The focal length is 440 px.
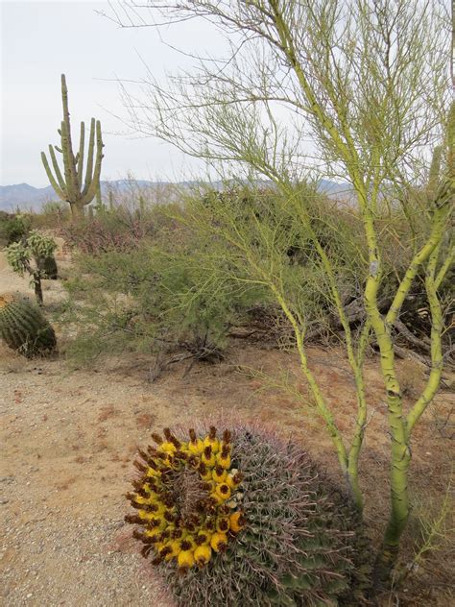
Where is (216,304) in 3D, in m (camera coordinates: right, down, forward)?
(-0.13, 0.02, 5.06)

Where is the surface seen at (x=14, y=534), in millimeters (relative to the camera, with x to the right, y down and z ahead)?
(-1399, 1519, 2875)

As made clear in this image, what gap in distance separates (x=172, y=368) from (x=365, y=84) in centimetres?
438

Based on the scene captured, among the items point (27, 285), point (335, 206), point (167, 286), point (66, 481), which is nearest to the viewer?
point (335, 206)

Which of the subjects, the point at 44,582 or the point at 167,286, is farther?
the point at 167,286

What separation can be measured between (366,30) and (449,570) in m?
2.96

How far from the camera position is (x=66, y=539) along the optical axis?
2824 mm

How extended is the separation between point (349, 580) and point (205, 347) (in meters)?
3.89

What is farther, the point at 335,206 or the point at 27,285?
the point at 27,285

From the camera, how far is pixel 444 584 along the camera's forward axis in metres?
2.40

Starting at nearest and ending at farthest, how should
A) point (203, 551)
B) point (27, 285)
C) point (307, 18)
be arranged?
1. point (203, 551)
2. point (307, 18)
3. point (27, 285)

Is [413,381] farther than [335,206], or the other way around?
[413,381]

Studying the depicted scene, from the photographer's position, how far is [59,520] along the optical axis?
3.00 m

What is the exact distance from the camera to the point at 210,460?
1.94 meters

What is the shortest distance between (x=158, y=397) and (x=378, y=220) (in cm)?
327

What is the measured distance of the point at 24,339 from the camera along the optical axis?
20.2 feet

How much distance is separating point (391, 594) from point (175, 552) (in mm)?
1364

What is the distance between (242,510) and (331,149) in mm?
1829

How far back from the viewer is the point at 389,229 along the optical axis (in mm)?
2656

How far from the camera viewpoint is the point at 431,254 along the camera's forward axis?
94.1 inches

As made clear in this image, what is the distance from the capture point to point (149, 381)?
534 cm

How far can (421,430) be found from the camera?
14.1 feet

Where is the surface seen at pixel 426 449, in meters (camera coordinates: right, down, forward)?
(1.81, 1.33, 3.96)
